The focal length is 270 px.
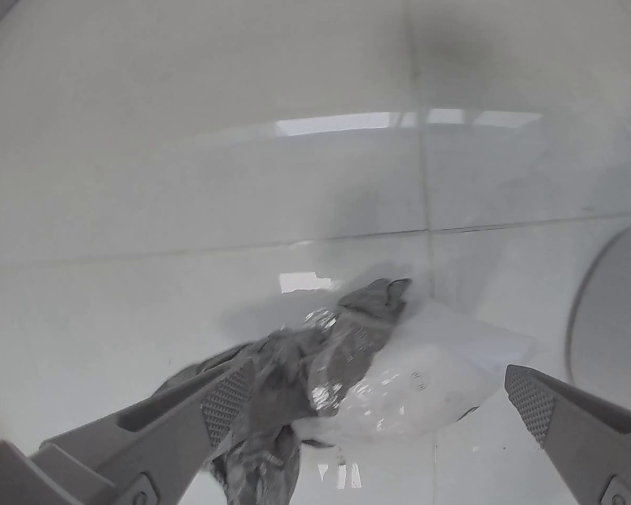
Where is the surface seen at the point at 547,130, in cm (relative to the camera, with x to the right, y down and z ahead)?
(16.9, -9.1, 14.3)

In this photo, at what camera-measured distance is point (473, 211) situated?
16.3cm

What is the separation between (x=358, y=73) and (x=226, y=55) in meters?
0.103

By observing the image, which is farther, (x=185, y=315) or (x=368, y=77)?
(x=185, y=315)

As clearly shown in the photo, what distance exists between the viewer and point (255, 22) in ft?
0.558

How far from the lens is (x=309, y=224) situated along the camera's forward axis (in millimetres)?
183

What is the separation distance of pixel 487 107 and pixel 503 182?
0.056 m

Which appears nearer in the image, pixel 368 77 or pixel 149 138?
pixel 368 77

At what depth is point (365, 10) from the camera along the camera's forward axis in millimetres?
155

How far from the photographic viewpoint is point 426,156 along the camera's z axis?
16.4cm

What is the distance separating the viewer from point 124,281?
0.213 metres

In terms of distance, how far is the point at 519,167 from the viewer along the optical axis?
6.00 inches

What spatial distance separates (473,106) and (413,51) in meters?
0.059

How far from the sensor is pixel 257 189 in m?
0.186

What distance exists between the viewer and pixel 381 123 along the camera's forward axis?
0.544 feet

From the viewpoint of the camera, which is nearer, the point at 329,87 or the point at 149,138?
the point at 329,87

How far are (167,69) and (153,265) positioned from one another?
0.156 metres

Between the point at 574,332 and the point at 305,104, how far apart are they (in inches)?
11.00

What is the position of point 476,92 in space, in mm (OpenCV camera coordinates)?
(109, -114, 151)

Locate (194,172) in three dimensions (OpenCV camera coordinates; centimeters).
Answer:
(-9.0, -5.6, 19.2)

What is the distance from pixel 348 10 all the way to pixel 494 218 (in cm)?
18.9
